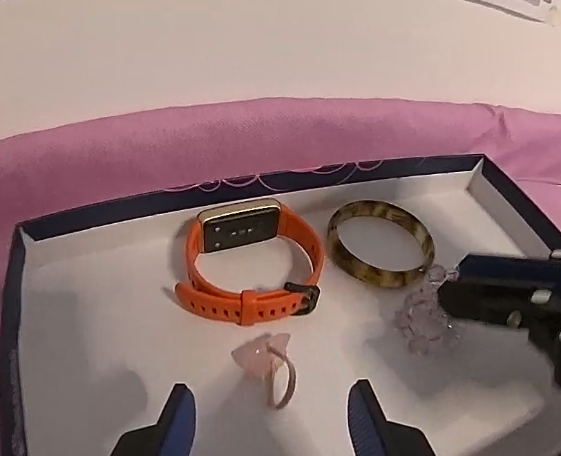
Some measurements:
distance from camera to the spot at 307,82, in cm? 28.8 cm
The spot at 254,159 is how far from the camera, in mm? 281 mm
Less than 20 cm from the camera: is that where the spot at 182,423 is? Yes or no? yes
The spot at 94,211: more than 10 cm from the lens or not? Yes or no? yes
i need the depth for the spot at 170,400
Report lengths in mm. 104 mm
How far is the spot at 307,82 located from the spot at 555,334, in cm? 23.1 cm
